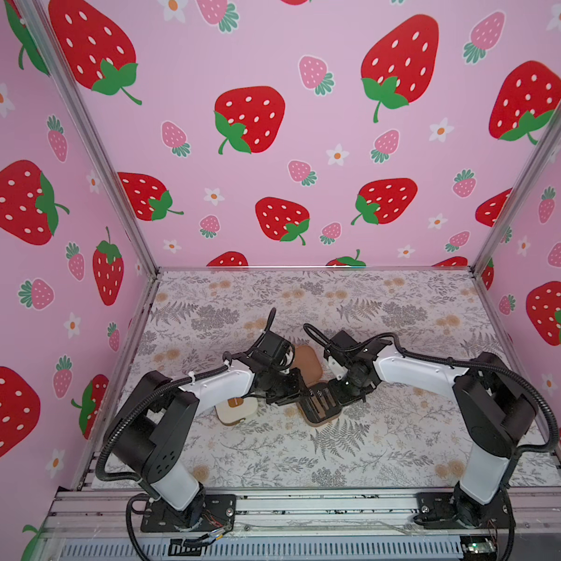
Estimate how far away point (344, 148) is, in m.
0.94
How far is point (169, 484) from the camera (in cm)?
55.8
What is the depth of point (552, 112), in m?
0.86
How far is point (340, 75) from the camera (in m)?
0.81
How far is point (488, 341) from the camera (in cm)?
104.0
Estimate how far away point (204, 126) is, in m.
0.89
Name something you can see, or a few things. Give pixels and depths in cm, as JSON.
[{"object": "aluminium base rail", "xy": [75, 516], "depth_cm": 76.0}]
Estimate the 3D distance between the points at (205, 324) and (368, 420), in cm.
56.5
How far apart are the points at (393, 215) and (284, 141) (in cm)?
41.7
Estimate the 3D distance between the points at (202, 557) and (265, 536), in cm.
13.3
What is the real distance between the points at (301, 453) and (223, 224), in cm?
73.6
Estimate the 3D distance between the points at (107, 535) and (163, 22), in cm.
109.9
